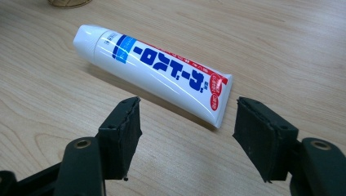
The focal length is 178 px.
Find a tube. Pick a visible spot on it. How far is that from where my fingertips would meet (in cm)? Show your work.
Where the fingertips would meet: at (186, 108), depth ≈ 11.2 cm
Tube: at (151, 68), depth ≈ 15.5 cm
Ahead = object depth - fingertip depth = 15.5 - 11.2 = 4.3 cm
Right of the fingertips ≈ -2.7 cm
Down from the fingertips ≈ -3.2 cm
Total distance = √(ahead² + right² + down²) = √(4.3² + (-2.7)² + (-3.2)²) = 6.0 cm
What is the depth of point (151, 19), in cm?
24.4
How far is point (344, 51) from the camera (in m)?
0.22
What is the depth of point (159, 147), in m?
0.14
